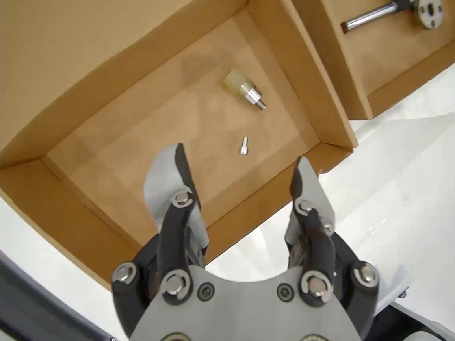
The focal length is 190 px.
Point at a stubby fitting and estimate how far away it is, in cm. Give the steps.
Location: (243, 91)
Opposite edges: (227, 74), (266, 107)
Size in the image = sqrt((266 - 227)^2 + (107 - 74)^2) = 51 px
Actual size ≈ 6.1 cm
Depth = focal length * actual size / size in the image = 190 * 6.1 / 51 = 22.7 cm
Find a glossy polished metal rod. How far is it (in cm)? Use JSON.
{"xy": [367, 19], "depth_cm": 24.0}
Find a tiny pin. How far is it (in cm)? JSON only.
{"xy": [243, 144], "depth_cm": 25.3}
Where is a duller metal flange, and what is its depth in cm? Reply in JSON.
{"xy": [422, 19], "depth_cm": 25.2}
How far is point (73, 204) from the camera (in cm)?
20.0
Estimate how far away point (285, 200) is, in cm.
22.8
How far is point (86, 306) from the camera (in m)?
0.248
